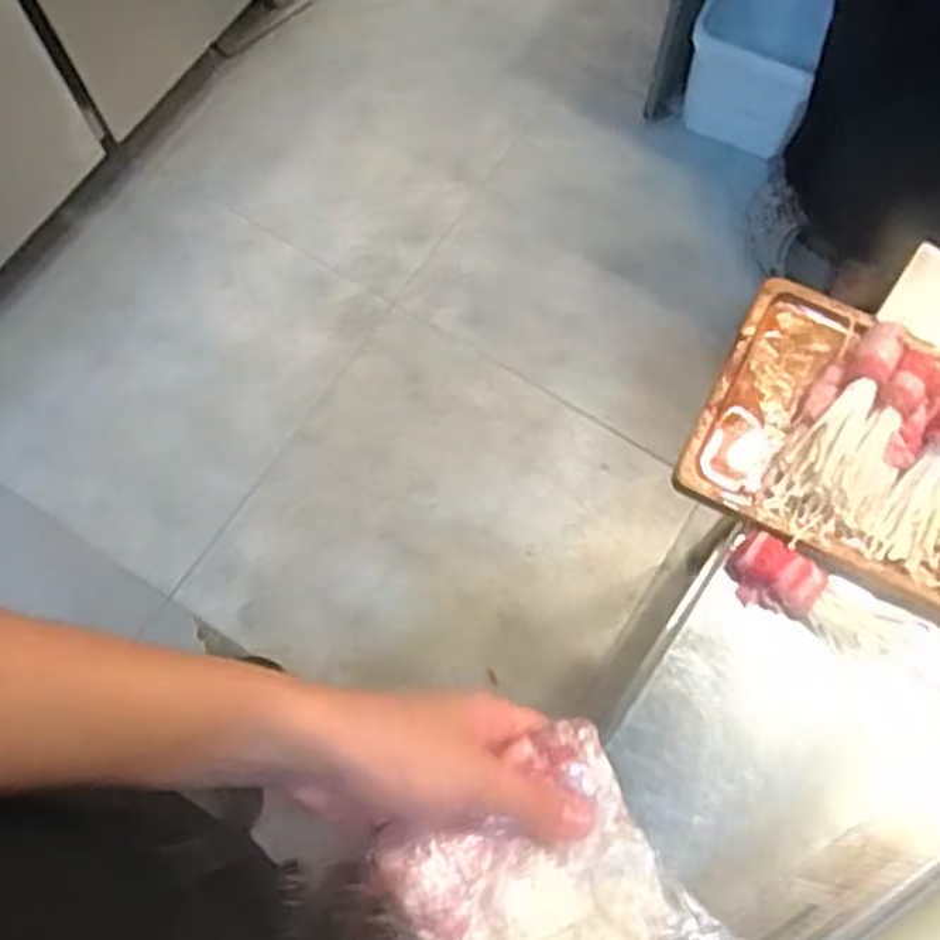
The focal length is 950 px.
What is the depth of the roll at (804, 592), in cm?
62.4
